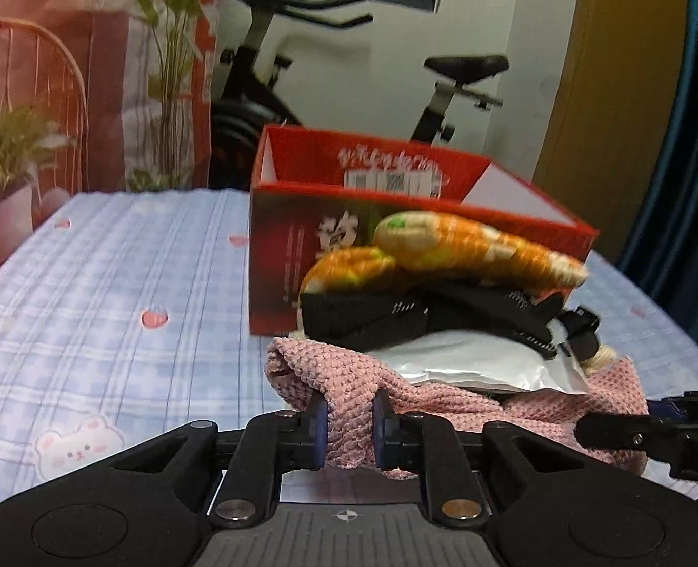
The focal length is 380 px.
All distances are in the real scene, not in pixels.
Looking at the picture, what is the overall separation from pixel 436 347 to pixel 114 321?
26.0 centimetres

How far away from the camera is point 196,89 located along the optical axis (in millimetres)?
831

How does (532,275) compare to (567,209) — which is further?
(567,209)

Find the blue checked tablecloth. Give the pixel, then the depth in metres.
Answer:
(99,292), 0.311 metres

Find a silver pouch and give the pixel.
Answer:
[479, 364]

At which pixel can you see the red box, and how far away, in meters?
[407,200], 0.256 meters

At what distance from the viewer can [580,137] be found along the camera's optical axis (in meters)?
0.700

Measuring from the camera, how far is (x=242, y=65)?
0.968 metres

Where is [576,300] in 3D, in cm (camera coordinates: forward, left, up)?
(44.5, -30.0, -1.8)

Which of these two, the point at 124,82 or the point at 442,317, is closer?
the point at 442,317

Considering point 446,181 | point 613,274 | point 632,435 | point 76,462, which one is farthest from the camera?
point 613,274

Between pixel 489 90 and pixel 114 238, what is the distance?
1.286 metres

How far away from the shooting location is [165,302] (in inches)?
12.52

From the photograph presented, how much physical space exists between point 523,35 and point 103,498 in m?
1.396

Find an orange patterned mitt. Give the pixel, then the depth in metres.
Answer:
(479, 251), 0.221 metres

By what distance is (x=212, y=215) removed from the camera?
18.86 inches

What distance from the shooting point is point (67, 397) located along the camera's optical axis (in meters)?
0.210

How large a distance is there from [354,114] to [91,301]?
1187mm

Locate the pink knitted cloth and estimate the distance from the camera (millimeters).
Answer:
(345, 384), 137 millimeters

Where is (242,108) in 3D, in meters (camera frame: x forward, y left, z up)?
(1.017, 0.309, 0.517)

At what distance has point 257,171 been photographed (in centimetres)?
26.3

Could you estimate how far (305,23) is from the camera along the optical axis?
112.3 cm
